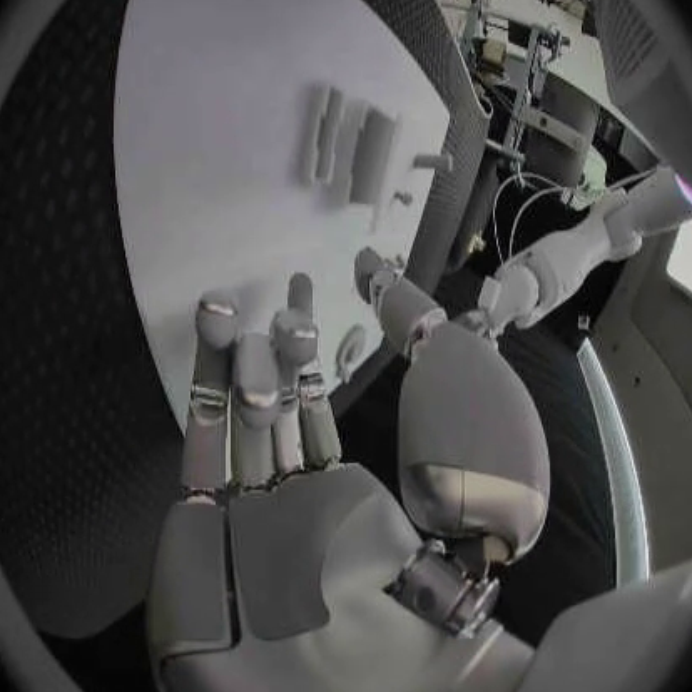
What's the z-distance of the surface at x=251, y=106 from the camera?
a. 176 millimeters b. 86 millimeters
b
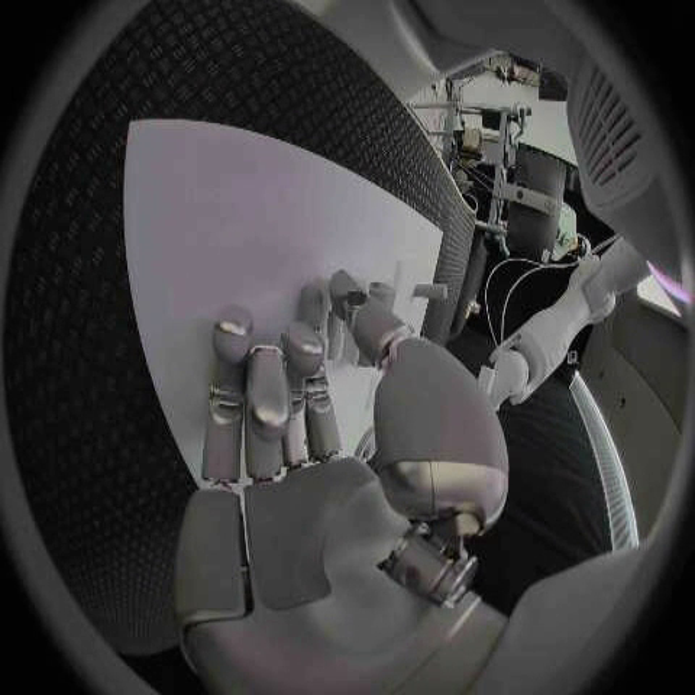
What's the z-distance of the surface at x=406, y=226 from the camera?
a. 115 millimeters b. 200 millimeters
b
